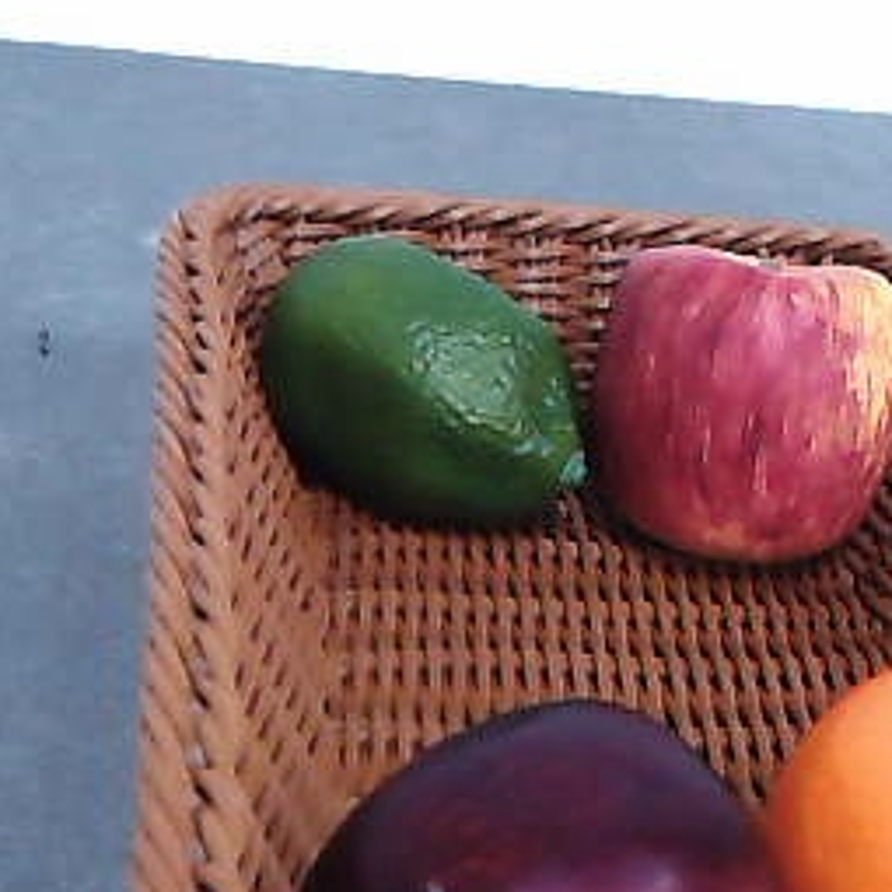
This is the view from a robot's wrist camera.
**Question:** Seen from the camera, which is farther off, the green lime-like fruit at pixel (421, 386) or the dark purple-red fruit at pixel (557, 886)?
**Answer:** The green lime-like fruit.

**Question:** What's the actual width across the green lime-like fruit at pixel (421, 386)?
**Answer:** About 8.2 cm.

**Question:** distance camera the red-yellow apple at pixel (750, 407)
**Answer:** About 33.6 cm.

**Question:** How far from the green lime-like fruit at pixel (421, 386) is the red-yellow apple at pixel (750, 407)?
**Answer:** About 7.1 cm.

